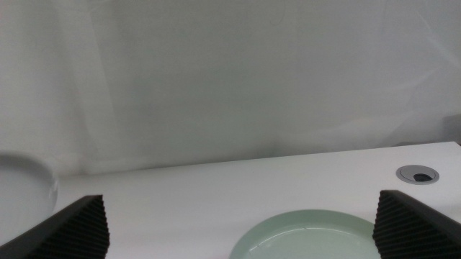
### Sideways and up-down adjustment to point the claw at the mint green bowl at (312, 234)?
That's 0.10m to the right and 0.18m down.

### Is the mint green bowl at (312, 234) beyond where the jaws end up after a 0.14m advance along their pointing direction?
yes

